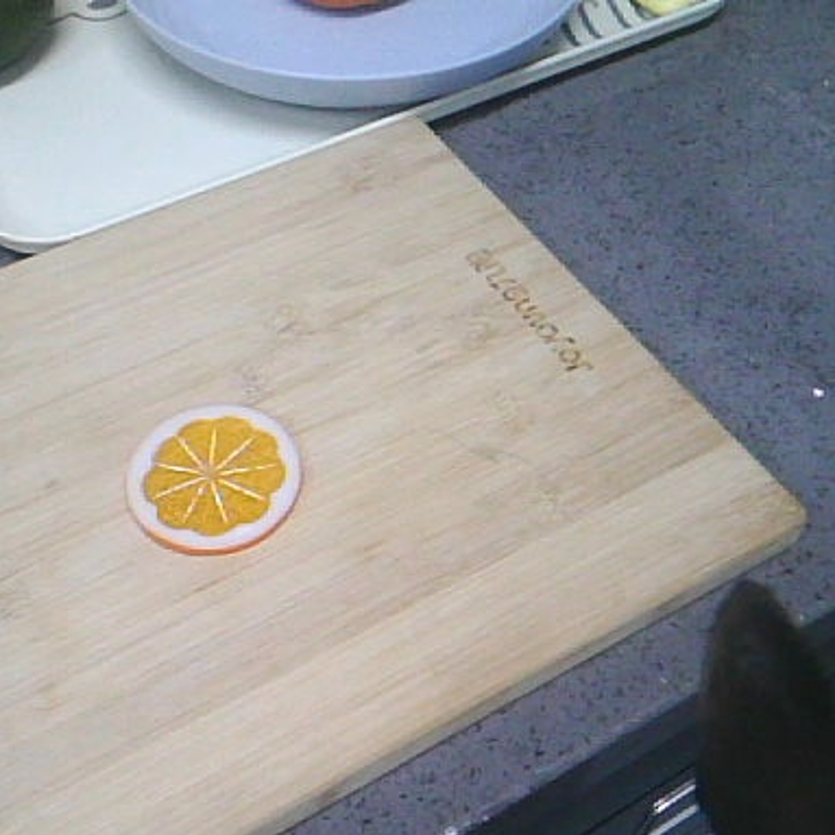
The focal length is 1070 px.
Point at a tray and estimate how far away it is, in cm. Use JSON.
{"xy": [97, 131], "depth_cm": 47.9}
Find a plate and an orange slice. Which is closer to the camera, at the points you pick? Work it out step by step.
Plate: pixel (295, 53), depth ≈ 50.6 cm
Orange slice: pixel (212, 485), depth ≈ 34.7 cm
Depths: 34.7 < 50.6
Answer: orange slice
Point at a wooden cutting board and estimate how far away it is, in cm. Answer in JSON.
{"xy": [517, 489], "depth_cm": 34.7}
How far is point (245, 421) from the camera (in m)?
0.362
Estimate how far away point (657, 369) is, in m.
0.372
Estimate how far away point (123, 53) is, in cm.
51.3
